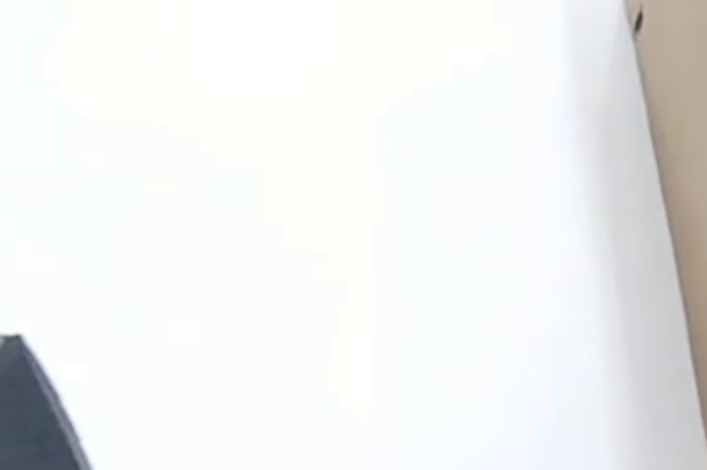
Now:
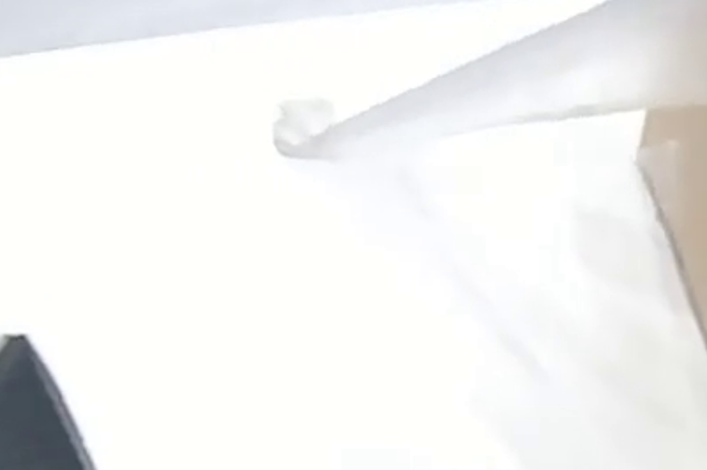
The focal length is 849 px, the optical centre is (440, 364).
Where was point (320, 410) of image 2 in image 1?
[585, 85]
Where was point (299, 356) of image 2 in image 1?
[574, 49]
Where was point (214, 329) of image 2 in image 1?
[516, 18]
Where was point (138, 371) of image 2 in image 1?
[460, 28]
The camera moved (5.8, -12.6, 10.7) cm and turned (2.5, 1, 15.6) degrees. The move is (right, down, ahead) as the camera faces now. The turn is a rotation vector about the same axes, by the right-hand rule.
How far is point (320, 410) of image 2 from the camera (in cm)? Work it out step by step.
Match in image 1: (585, 85)
Lens distortion: small
Corrected for the turn = (585, 85) rotated by (-2.5, -1, -15.6) degrees = (494, 99)
Disparity in y = 99 - 410 = -311 px
Pixels from centre = 99 - 364 = -265 px
Depth = (focal length * move down - pixels from centre * move ahead) / disparity = (849 * (-12.6) - (-265) * 10.7) / (-311) = (-10697.4 - (-2835.5)) / (-311) = -7861.9 / (-311) = 25.3 cm
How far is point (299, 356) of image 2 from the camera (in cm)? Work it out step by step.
Match in image 1: (574, 49)
Lens distortion: small
Corrected for the turn = (574, 49) rotated by (-2.5, -1, -15.6) degrees = (474, 69)
Disparity in y = 69 - 356 = -287 px
Pixels from centre = 69 - 364 = -295 px
Depth = (focal length * move down - pixels from centre * move ahead) / disparity = (849 * (-12.6) - (-295) * 10.7) / (-287) = (-10697.4 - (-3156.5)) / (-287) = -7540.9 / (-287) = 26.3 cm
